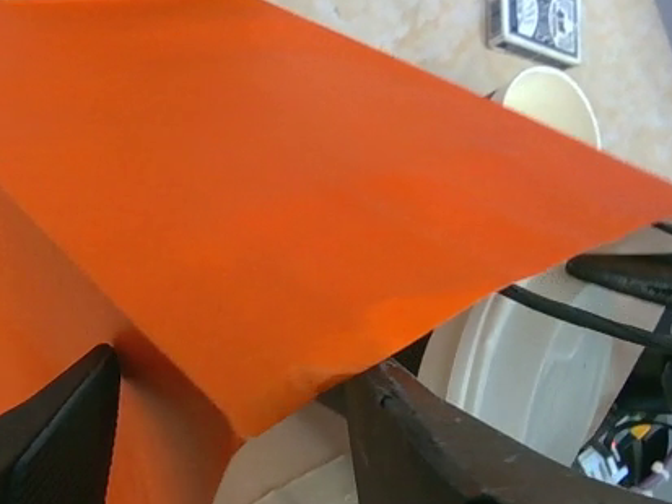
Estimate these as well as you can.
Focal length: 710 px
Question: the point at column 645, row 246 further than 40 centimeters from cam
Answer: No

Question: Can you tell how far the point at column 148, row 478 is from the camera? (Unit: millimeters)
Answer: Estimated at 140 millimeters.

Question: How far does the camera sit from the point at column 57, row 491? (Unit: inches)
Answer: Roughly 3.6 inches.

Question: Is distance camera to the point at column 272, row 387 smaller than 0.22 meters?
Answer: Yes

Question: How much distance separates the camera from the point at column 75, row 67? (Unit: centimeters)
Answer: That's 22.2 centimeters.

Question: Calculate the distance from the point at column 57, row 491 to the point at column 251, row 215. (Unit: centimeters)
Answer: 9.0 centimeters

